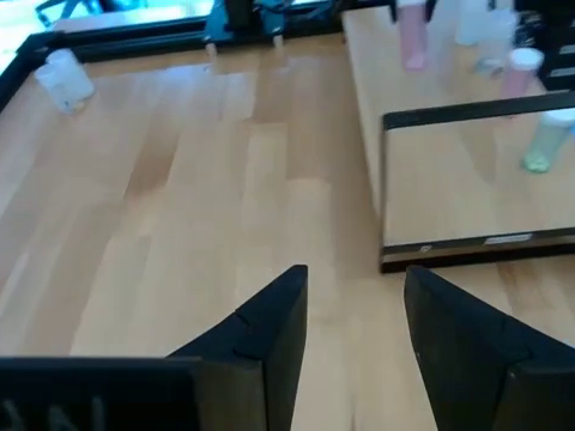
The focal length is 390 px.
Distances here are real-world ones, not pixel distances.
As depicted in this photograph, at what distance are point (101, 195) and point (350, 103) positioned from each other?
32.5 centimetres

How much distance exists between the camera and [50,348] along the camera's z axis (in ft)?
1.182

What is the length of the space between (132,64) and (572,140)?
0.634m

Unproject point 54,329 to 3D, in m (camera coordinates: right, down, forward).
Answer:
(-0.212, 0.105, 0.371)

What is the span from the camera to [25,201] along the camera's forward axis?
488 mm

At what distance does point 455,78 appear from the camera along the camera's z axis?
427mm

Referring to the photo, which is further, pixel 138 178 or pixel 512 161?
pixel 138 178

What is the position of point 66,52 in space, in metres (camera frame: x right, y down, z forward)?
(-0.311, -0.232, 0.578)

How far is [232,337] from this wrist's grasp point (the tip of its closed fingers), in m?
0.051

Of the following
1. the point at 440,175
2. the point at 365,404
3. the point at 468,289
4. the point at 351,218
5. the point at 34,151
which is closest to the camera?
the point at 365,404

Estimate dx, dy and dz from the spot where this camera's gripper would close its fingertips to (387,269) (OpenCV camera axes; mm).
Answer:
(70, 29, 234)

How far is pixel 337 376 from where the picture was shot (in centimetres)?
29.8

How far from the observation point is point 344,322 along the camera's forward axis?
32.4cm

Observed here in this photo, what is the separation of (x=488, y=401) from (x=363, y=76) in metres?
0.450

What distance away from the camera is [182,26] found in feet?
2.232

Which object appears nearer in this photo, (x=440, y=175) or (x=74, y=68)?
(x=440, y=175)

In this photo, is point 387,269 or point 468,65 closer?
point 387,269

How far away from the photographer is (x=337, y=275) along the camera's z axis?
0.353 m

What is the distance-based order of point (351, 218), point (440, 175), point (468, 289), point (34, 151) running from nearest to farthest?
point (468, 289) < point (440, 175) < point (351, 218) < point (34, 151)

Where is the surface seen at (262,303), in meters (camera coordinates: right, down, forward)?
(-0.005, 0.018, 0.080)

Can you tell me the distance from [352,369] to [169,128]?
391 millimetres

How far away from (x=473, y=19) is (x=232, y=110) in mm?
322

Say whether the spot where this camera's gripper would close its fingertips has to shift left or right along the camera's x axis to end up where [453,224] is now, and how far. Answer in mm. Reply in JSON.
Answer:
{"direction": "right", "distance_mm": 118}

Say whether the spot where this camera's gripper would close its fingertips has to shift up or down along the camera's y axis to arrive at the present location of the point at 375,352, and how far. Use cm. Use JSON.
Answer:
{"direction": "down", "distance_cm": 9.0}

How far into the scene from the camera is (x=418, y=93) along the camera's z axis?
422 millimetres

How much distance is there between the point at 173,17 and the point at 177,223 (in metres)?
0.462

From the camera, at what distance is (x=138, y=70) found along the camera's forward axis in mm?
643
